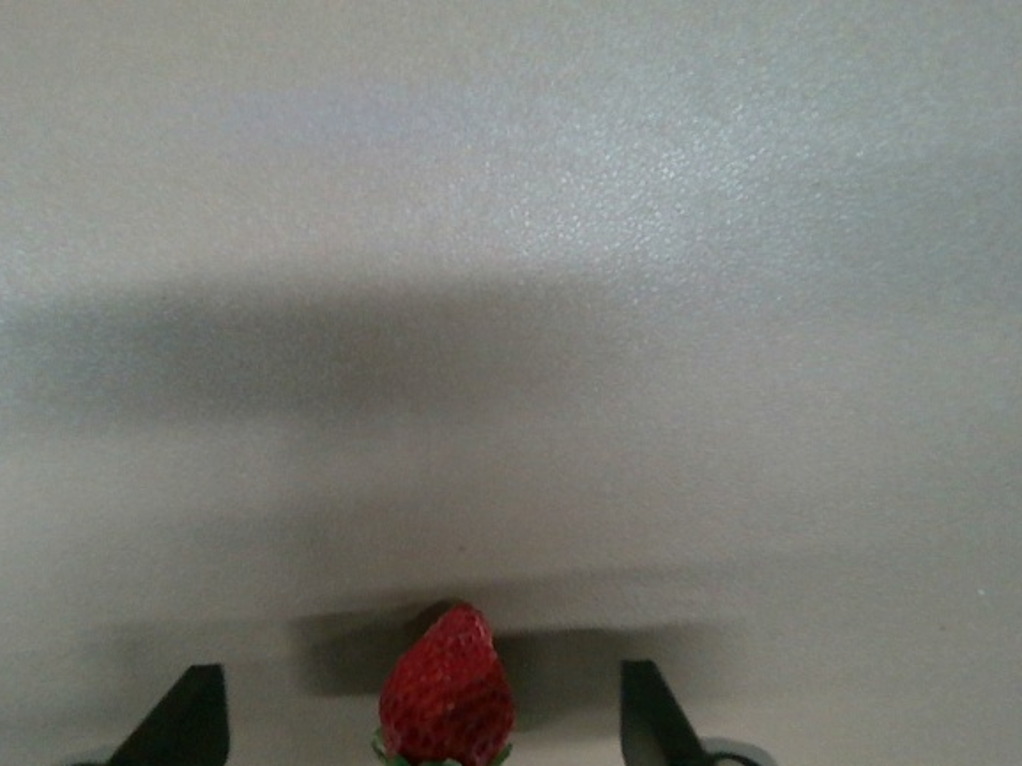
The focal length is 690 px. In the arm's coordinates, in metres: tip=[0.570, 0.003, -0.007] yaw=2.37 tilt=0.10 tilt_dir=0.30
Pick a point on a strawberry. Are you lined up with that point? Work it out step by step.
Strawberry: pixel (448, 694)
Where the gripper would land: (424, 676)
Offset right in the picture ≈ 0.007 m
Offset up in the picture ≈ 0.007 m (measured parallel to the ground, though from here the point appears below the landing spot)
Picture right, in the arm's axes = (cos(yaw), sin(yaw)) = (cos(2.37), sin(2.37)) = (-0.717, 0.697)
Picture up, in the arm's axes = (-sin(yaw), cos(yaw)) = (-0.697, -0.717)
Move = offset right * picture right + offset up * picture up = 0.007 * (-0.717, 0.697) + 0.007 * (-0.697, -0.717) = (-0.010, 0.000) m
Target = tip + move = (0.570, 0.003) + (-0.010, 0.000) = (0.560, 0.003) m
Distance to move = sqrt((-0.010)^2 + 0.000^2) = 0.010 m
Lined up (within 0.02 m)? 0.010 < 0.02, so yes
